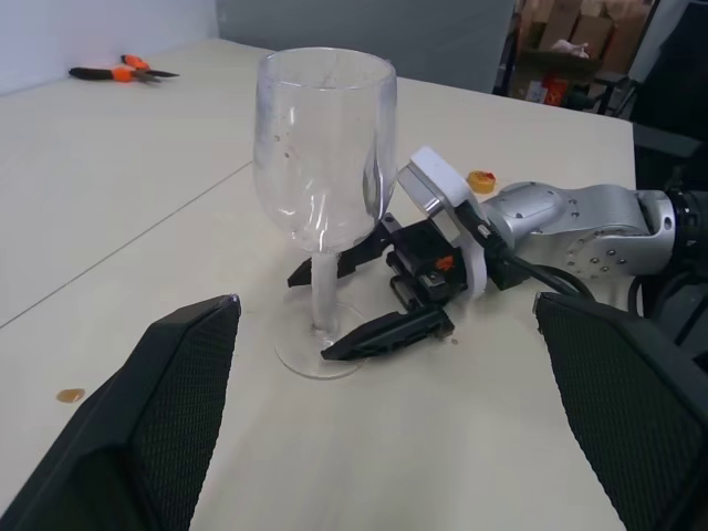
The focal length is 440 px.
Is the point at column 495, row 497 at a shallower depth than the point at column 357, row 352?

yep

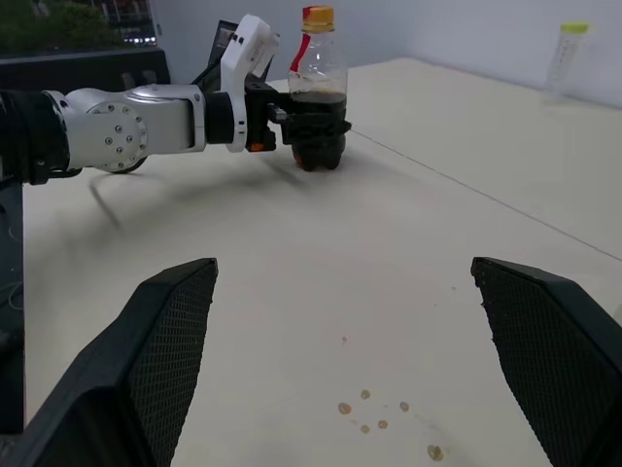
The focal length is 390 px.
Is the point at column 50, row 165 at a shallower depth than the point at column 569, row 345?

nope

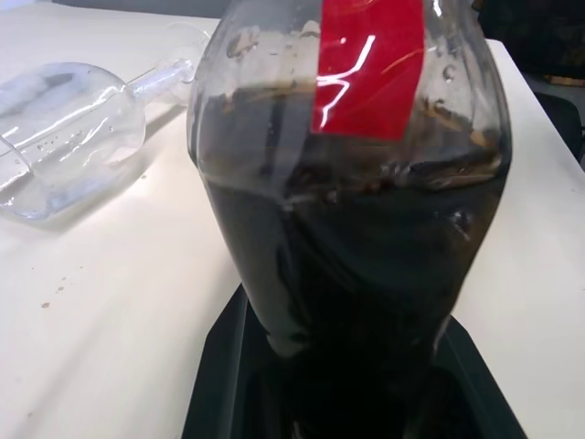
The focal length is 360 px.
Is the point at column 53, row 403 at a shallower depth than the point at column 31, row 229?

yep

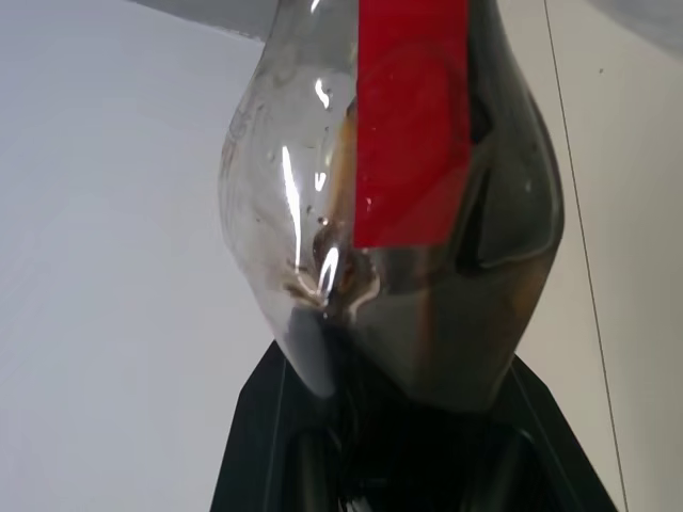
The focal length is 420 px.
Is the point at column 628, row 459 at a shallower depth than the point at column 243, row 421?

nope

